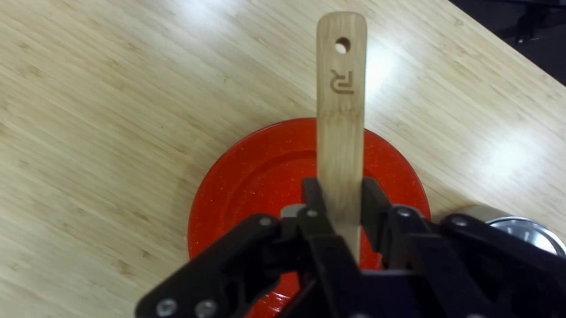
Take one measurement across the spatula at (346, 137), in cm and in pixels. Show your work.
Physical size ≈ 2.3 cm
Edge pixels: (316, 137), (363, 137)
Size in pixels = 363 - 316 = 47 px
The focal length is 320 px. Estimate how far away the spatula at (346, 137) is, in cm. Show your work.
Distance = focal length × physical size / size in pixels = 320 × 2.3 / 47 = 15.7 cm
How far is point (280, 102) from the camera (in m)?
0.343
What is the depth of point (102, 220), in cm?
35.6
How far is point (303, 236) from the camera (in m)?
0.112
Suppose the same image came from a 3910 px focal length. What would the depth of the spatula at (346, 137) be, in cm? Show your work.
Distance = focal length × physical size / size in pixels = 3910 × 2.3 / 47 = 191.3 cm
